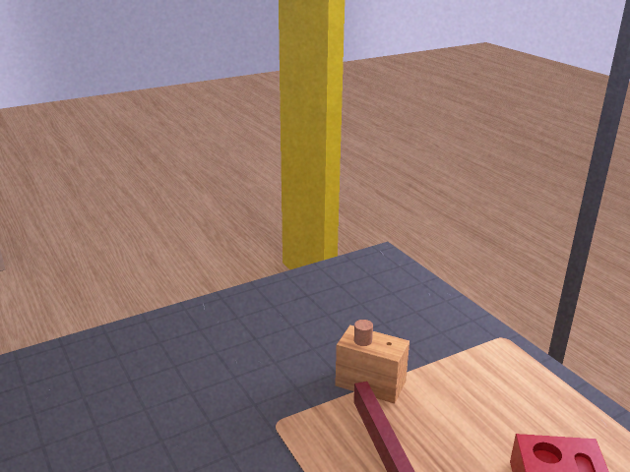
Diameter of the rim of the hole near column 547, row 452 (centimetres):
2
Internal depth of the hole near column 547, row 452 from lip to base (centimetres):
1
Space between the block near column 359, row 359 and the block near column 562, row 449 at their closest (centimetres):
11
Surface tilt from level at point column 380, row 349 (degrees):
0
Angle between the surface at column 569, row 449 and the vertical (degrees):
89
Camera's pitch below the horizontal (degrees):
28
